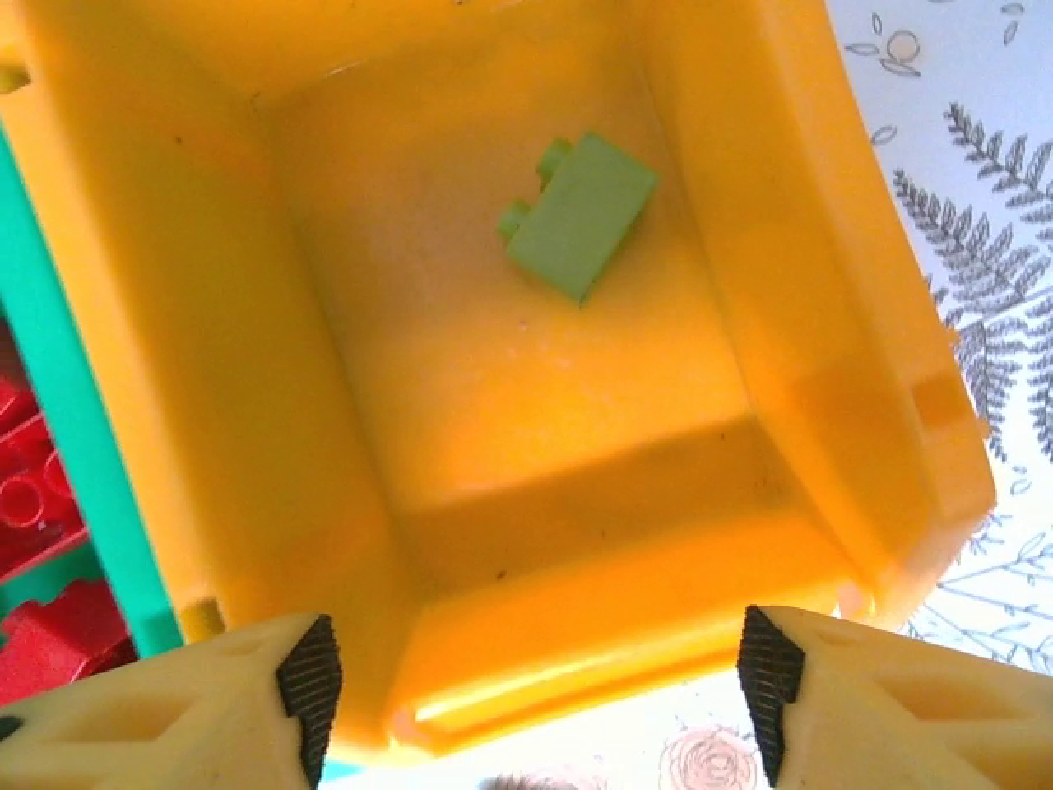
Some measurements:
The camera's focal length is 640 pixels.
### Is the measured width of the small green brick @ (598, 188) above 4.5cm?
Nope.

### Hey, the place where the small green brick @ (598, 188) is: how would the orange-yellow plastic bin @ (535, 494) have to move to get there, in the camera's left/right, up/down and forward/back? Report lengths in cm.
1.4cm right, 7.2cm up, 3.0cm back.

